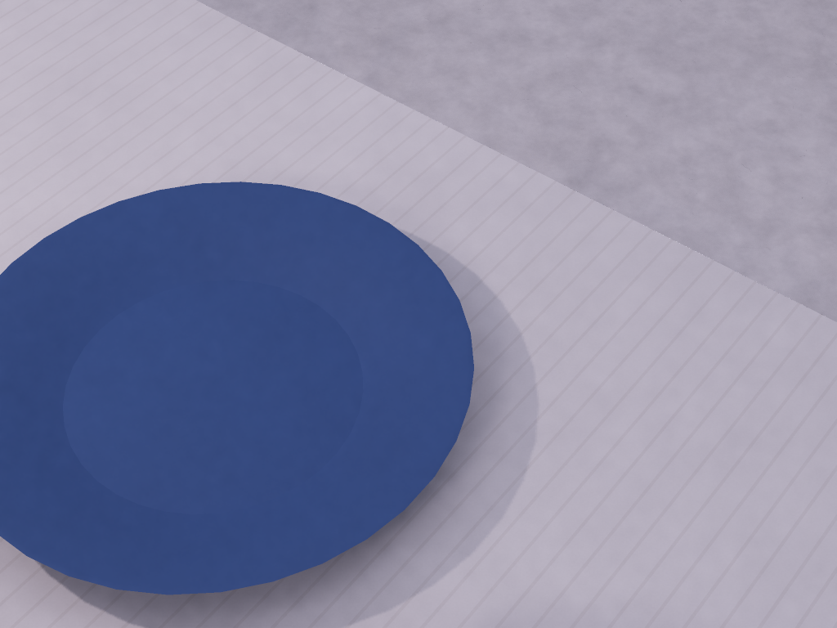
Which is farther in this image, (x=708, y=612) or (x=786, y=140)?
(x=786, y=140)

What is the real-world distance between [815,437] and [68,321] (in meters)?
0.37

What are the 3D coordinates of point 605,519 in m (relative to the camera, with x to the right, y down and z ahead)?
(0.085, 0.094, 0.641)

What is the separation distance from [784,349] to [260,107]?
338mm

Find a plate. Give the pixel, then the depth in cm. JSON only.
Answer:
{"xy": [221, 387], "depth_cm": 69.0}

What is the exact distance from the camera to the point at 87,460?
2.169 ft

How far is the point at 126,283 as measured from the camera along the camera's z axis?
732mm

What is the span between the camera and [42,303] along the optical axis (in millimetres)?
714

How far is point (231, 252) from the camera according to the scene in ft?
2.44

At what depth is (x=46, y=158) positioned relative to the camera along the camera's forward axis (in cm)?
81.0

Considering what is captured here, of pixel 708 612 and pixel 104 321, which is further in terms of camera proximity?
pixel 104 321

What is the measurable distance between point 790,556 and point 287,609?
22.4 cm

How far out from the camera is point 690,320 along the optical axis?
0.72 m

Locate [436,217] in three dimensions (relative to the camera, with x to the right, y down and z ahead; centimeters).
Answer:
(1.0, -5.3, 77.4)

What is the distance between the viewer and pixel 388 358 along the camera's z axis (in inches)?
27.39

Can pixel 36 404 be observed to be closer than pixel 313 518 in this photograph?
No

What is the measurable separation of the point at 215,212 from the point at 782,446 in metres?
0.32

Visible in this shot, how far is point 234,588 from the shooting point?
59.1 cm
